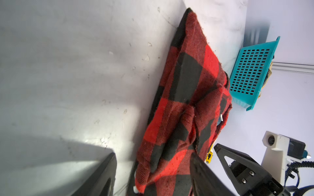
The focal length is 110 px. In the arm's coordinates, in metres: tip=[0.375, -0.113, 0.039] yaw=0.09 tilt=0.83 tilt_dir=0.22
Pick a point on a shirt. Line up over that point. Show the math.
Shirt: pixel (186, 101)
Where the gripper would land: (150, 157)
Offset right in the image ≈ 0.042 m
Offset up in the image ≈ 0.039 m
Image right, in the arm's axes = (cos(yaw), sin(yaw)) = (cos(0.09), sin(0.09)) = (0.996, 0.090)
Image up, in the arm's axes = (-sin(yaw), cos(yaw)) = (-0.090, 0.996)
Move = offset right × image right + offset up × image up = 0.042 × (0.996, 0.090) + 0.039 × (-0.090, 0.996) = (0.038, 0.043) m
Goal = tip + move = (0.375, -0.113) + (0.038, 0.043) = (0.413, -0.070) m
Length of the move = √(0.038² + 0.043²) = 0.057 m
Lined up already (within 0.02 m)? 0.057 ≥ 0.02, so no
